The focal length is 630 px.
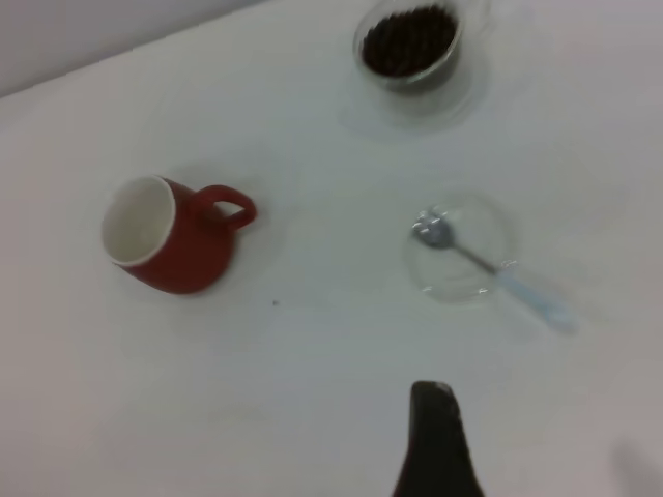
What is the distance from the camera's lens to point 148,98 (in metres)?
0.696

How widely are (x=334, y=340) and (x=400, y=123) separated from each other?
0.640 feet

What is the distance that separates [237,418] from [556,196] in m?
0.308

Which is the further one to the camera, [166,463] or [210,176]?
[210,176]

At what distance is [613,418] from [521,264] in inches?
4.72

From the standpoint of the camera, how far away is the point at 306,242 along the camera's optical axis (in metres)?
0.549

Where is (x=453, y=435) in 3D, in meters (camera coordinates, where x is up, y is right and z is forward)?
(-0.029, 0.020, 0.102)

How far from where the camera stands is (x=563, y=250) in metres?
0.453

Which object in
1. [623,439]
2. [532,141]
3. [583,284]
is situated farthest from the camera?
[532,141]

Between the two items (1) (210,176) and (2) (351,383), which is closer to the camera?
(2) (351,383)

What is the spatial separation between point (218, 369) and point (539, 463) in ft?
0.888

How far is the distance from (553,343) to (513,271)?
0.059 metres

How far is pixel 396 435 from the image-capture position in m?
0.465

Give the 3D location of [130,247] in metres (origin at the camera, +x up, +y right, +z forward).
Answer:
(0.005, -0.163, 0.526)

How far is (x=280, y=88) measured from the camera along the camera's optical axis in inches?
24.39

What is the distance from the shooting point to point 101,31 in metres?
0.709

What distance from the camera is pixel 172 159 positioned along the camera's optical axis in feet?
2.139

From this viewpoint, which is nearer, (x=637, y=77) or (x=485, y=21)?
(x=637, y=77)

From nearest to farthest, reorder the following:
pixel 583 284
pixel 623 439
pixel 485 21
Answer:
pixel 623 439
pixel 583 284
pixel 485 21

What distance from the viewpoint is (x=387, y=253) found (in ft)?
1.677

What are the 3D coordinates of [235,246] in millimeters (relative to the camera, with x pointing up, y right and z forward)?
(7, -83, 581)

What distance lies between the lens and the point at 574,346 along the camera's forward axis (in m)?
0.430

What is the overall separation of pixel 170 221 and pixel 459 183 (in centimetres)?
23.1
